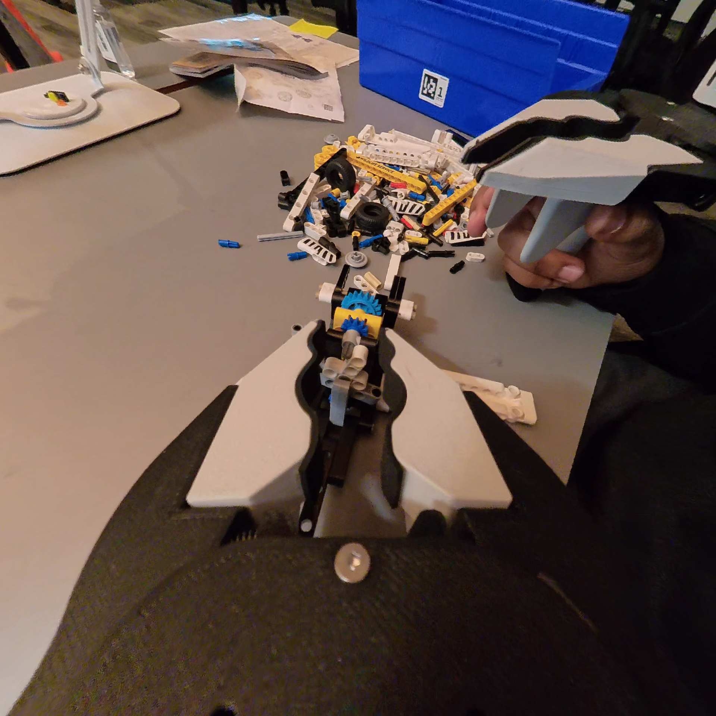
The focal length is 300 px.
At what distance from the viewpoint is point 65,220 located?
0.256 m

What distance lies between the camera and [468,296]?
246 millimetres

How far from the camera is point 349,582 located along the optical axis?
49mm

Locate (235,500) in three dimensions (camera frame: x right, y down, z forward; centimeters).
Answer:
(-2.6, 3.0, 6.3)

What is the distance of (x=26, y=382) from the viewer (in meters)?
0.180

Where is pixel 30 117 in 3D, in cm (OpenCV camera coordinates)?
(-34.8, -25.6, 31.9)

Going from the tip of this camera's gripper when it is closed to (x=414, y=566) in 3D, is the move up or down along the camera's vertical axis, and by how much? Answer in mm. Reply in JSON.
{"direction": "down", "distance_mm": 49}

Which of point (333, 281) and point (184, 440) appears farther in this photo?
point (333, 281)

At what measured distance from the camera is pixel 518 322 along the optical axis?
0.776 feet

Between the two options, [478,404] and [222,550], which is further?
[478,404]

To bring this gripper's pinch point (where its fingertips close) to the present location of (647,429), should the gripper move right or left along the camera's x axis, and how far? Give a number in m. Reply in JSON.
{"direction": "right", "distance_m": 0.199}

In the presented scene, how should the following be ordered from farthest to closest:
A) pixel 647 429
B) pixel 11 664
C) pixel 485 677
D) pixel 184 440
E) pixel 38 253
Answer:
pixel 38 253 → pixel 647 429 → pixel 11 664 → pixel 184 440 → pixel 485 677

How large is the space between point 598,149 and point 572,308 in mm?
159

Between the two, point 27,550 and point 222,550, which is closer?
point 222,550

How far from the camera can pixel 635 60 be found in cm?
132.2

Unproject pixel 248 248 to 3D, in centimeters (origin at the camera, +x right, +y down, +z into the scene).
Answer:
(-9.3, -9.4, 25.6)

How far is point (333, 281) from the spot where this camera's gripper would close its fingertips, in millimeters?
104

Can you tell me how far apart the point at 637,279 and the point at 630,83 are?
2.011 meters

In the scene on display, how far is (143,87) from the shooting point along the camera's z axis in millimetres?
391

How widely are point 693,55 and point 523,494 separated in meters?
2.851

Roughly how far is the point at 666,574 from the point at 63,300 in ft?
1.320

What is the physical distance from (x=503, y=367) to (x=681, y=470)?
0.369ft

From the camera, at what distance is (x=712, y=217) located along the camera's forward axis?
1.388 meters

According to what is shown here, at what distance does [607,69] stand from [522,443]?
1.976ft

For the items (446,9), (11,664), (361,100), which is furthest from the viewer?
(361,100)

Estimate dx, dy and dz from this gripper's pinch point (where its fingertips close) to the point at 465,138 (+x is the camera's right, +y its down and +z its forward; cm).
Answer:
(13.5, -26.1, 22.5)

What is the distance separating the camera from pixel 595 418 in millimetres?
260
